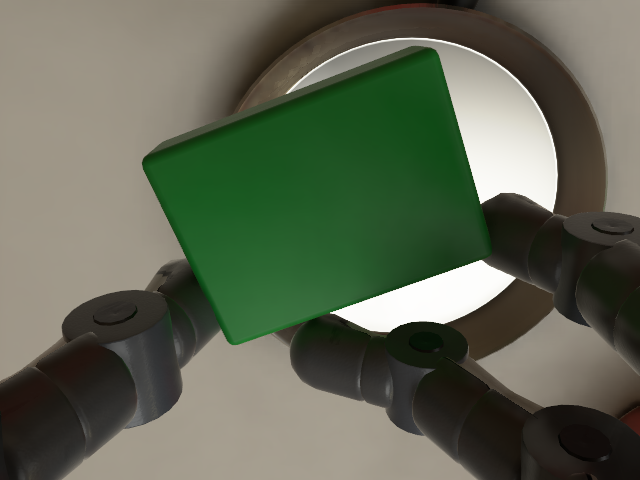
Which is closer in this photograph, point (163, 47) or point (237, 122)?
point (237, 122)

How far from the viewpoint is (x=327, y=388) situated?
0.387 feet

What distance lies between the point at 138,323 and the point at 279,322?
29mm

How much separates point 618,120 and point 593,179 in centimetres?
3.4

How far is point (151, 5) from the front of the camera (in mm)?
234

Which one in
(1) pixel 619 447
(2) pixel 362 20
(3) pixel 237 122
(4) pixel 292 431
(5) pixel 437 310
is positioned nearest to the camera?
(1) pixel 619 447

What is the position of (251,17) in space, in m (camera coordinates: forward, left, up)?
(0.236, 0.028, 0.091)

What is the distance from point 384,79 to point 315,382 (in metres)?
0.061

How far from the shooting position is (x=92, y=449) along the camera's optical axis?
0.092 meters

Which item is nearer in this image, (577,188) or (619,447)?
(619,447)

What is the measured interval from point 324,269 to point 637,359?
0.056 metres

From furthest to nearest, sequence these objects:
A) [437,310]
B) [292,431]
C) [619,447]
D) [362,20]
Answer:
[292,431] > [437,310] > [362,20] > [619,447]

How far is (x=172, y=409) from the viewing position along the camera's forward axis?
12.54 inches

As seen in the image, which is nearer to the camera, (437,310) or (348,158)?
(348,158)

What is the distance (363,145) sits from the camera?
0.106m

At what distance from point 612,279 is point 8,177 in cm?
25.7

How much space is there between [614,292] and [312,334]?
57 mm

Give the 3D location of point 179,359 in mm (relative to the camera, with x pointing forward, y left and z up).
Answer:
(110, 27, -23)

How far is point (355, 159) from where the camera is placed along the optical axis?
0.350ft

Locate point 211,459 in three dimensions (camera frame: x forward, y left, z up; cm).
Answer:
(33.4, 6.3, -12.7)

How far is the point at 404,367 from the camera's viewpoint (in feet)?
0.349

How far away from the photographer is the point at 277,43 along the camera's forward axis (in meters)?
0.240

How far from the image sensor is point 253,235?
111mm
